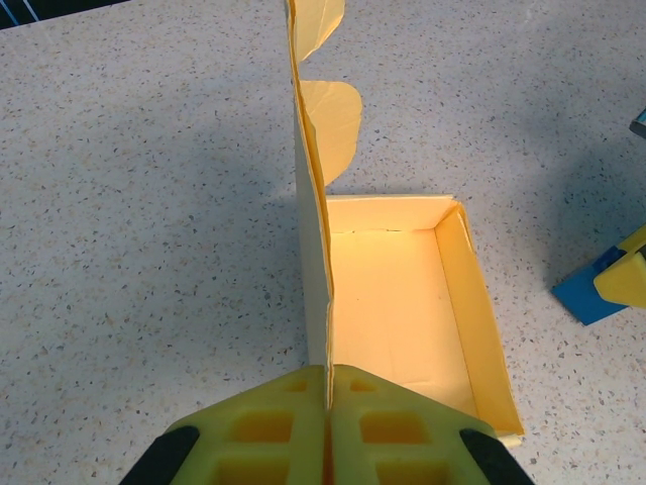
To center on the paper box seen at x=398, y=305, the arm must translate right.
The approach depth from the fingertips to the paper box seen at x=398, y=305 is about 155 mm.
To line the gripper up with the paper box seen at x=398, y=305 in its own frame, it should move 48 mm right and 89 mm down.
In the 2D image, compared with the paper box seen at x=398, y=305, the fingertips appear lower.
